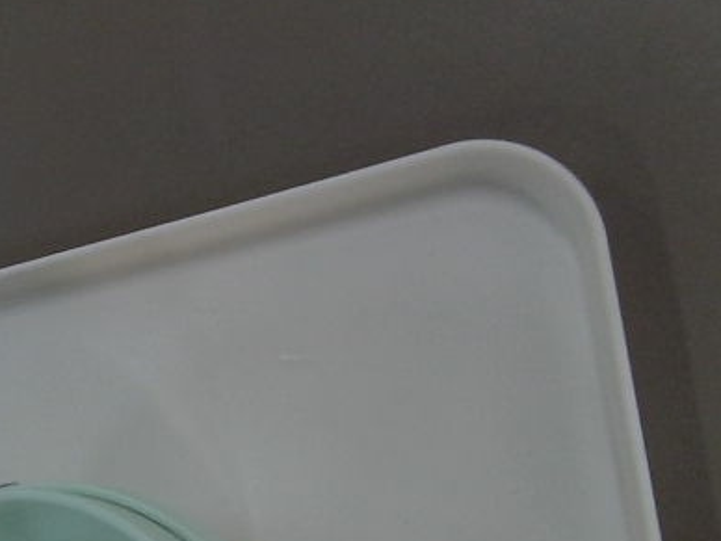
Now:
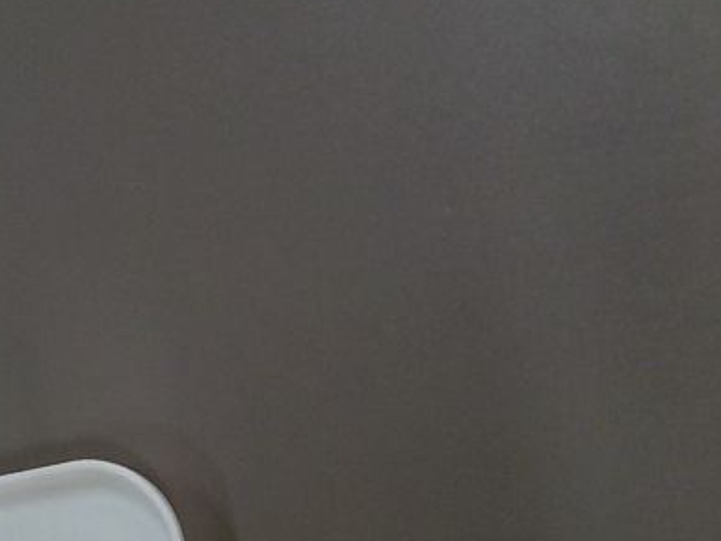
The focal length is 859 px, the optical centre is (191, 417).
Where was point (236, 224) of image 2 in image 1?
out of view
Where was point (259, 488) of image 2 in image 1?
[704, 165]
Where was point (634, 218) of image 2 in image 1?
out of view
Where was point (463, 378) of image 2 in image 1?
out of view
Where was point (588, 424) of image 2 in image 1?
out of view
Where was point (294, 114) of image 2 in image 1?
out of view
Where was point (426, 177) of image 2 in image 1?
out of view
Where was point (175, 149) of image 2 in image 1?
out of view
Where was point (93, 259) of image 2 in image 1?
out of view
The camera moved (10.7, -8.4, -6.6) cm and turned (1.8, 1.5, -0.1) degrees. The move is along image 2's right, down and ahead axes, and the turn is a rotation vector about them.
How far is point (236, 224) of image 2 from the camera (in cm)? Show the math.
Same point in image 1: out of view, so can't triangulate
Estimated depth ≈ 30.0 cm
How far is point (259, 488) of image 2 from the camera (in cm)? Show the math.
Same point in image 1: (704, 165)
Lens distortion: small
Without the rotation = (704, 165) rotated by (-1.8, -1.5, 0.1) degrees = (670, 198)
Shift in x = 670 − 259 = 411 px
Pixels from centre = 670 − 191 = 479 px
Depth = (focal length × move right − pixels from centre × move ahead) / shift = (859 × 10.7 − 479 × (-6.6)) / 411 = (9191.3 − (-3161.4)) / 411 = 12352.7 / 411 = 30.1 cm
